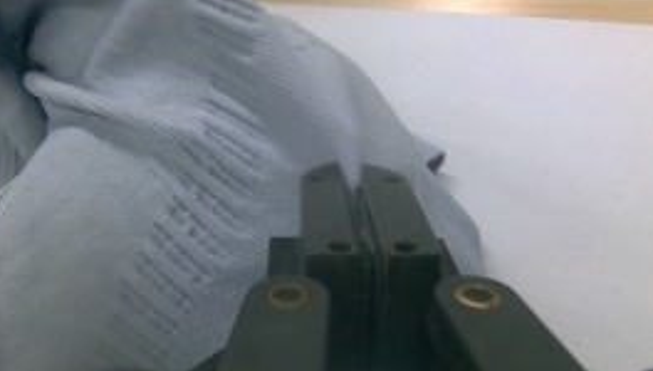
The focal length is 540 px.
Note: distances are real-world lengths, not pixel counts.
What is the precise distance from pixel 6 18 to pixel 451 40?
1.030ft

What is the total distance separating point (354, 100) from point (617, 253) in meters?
0.14

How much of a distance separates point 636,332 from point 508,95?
166 millimetres

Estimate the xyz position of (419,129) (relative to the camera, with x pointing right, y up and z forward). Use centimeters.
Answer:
(5.1, 3.1, 30.0)

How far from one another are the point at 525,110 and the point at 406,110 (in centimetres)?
6.5

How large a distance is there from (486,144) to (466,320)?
225 millimetres

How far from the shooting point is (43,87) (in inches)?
4.62

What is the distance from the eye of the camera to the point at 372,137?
5.31 inches

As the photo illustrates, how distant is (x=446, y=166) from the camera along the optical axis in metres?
0.27

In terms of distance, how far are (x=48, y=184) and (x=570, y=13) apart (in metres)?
0.44

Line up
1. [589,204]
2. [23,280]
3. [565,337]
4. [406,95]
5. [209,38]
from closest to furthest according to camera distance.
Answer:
[23,280]
[209,38]
[565,337]
[589,204]
[406,95]

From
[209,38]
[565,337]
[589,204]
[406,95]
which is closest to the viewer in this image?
[209,38]

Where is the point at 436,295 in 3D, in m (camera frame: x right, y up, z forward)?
(0.014, -0.014, 0.071)

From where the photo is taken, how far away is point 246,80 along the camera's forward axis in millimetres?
118

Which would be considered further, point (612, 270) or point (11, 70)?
point (612, 270)

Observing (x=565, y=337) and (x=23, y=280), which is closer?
(x=23, y=280)

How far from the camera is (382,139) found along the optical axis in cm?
13.7

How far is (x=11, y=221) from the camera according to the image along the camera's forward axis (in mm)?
95

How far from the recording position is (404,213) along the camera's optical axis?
92 millimetres

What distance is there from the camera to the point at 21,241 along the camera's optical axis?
0.09 meters

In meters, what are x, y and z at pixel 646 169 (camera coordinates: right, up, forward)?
(0.141, 0.007, 0.243)

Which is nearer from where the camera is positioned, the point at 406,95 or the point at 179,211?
the point at 179,211

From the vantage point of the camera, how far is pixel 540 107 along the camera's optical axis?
0.975 ft
